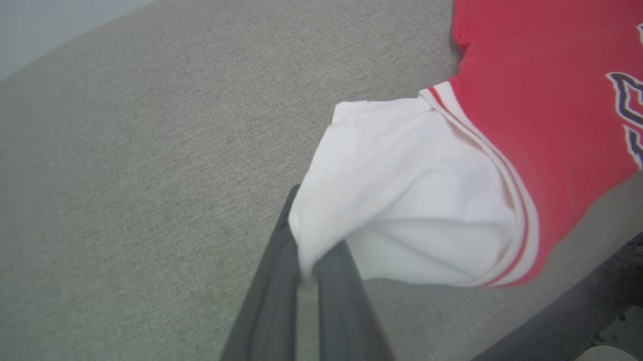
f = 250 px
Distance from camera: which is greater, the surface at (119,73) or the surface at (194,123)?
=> The surface at (119,73).
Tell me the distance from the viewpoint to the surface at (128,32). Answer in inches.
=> 11.3 inches.
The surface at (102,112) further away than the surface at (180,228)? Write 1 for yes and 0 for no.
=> 1
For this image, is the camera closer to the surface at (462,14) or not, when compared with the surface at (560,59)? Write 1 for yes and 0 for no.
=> 0
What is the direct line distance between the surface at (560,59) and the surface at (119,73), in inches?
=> 15.6 inches.
